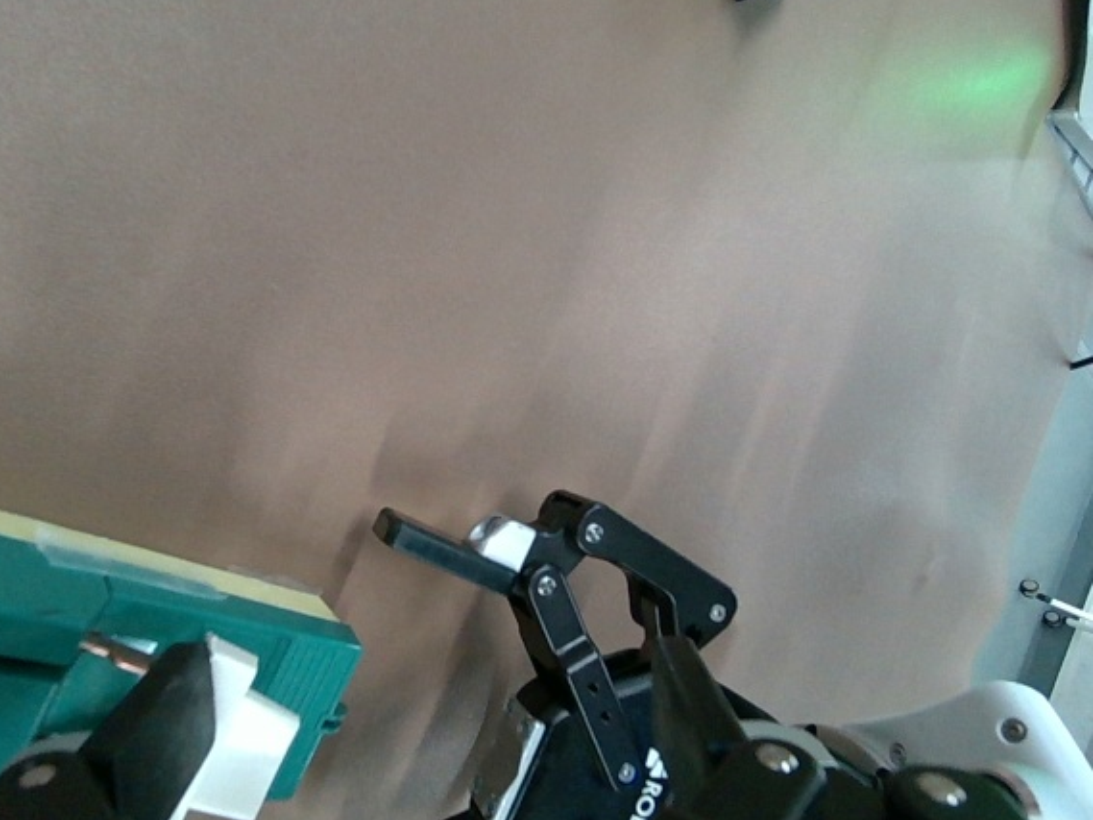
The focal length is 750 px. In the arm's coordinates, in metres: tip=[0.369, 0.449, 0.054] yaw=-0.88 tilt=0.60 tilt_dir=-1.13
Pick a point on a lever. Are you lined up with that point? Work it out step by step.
Lever: pixel (258, 734)
Spot straight below the gripper: (328, 549)
Error right in the image ≈ -0.036 m
Error up in the image ≈ -0.016 m
Image right, in the arm's axes = (cos(yaw), sin(yaw)) = (cos(-0.88), sin(-0.88)) = (0.637, -0.771)
Image up, in the arm's axes = (-sin(yaw), cos(yaw)) = (0.771, 0.637)
Move = error right × image right + error up × image up = -0.036 × (0.637, -0.771) + (-0.016) × (0.771, 0.637) = (-0.035, 0.018) m
Target = tip + move = (0.369, 0.449) + (-0.035, 0.018) = (0.334, 0.467) m
Distance to move = √((-0.035)² + 0.018²) = 0.039 m
Lined up (within 0.02 m)? 0.039 ≥ 0.02, so no
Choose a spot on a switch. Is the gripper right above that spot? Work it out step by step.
Switch: pixel (39, 619)
Spot straight below the gripper: (328, 549)
Error right in the image ≈ -0.071 m
Error up in the image ≈ 0.027 m, ignoring height (the point only appears below the landing spot because of the viewpoint)
Image right, in the arm's axes = (cos(yaw), sin(yaw)) = (cos(-0.88), sin(-0.88)) = (0.637, -0.771)
Image up, in the arm's axes = (-sin(yaw), cos(yaw)) = (0.771, 0.637)
Move = error right × image right + error up × image up = -0.071 × (0.637, -0.771) + 0.027 × (0.771, 0.637) = (-0.024, 0.072) m
Target = tip + move = (0.369, 0.449) + (-0.024, 0.072) = (0.345, 0.521) m
Distance to move = √((-0.024)² + 0.072²) = 0.076 m
Lined up (within 0.02 m)? 0.076 ≥ 0.02, so no
